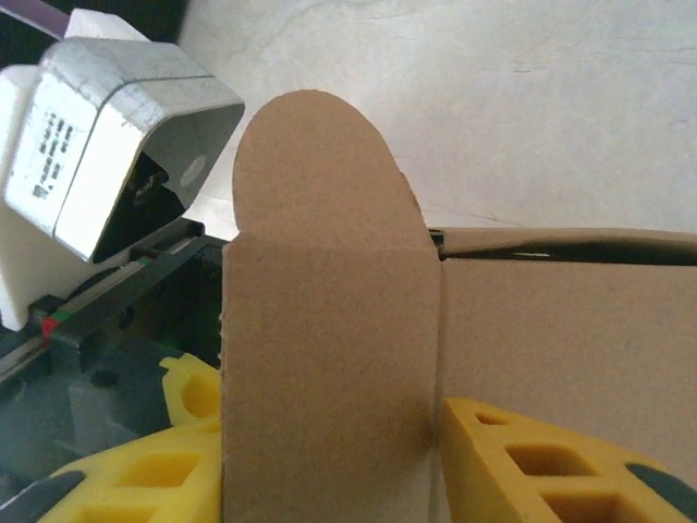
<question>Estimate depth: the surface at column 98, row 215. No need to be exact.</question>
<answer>8 cm.</answer>
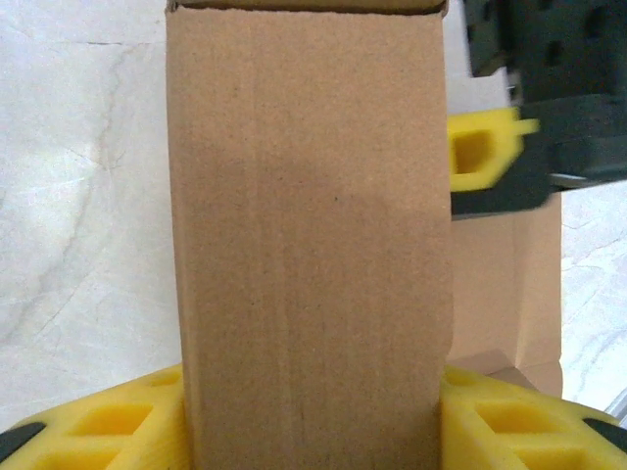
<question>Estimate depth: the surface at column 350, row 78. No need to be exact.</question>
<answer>6 cm.</answer>
